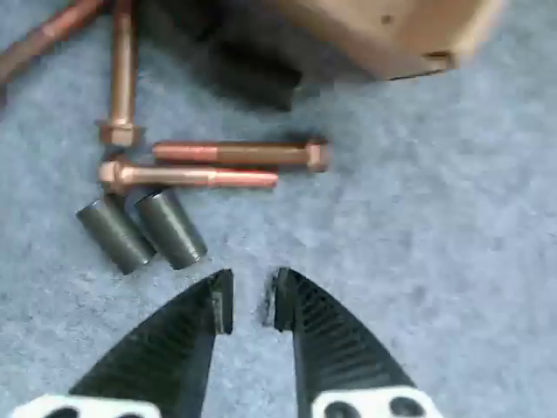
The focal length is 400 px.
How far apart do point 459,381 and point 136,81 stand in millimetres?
229

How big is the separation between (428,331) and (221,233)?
0.401ft

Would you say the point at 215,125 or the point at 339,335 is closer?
the point at 339,335

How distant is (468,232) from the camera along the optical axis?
0.204m

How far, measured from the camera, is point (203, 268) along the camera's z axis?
0.203 meters

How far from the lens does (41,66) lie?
0.590 ft

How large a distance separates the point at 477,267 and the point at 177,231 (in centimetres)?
15.3

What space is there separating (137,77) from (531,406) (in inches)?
10.78

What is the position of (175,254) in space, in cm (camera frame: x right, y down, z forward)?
(-4.8, 2.1, 18.4)

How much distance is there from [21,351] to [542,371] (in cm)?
28.3

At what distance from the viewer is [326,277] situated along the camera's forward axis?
20.7cm

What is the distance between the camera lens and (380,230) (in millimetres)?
202

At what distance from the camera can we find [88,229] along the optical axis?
18.1 cm

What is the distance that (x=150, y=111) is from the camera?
185mm

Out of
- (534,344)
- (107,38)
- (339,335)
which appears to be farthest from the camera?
(534,344)

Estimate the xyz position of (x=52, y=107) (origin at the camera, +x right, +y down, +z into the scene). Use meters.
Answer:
(-0.105, -0.047, 0.184)

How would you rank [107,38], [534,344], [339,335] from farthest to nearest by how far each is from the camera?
[534,344]
[107,38]
[339,335]

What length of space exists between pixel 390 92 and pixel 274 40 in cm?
5.9

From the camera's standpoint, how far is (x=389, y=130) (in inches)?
7.50

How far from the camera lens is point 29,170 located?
190 millimetres

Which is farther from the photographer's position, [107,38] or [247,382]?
[247,382]

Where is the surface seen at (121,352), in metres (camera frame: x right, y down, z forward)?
(-0.035, 0.032, 0.090)

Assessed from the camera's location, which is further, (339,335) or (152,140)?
(152,140)
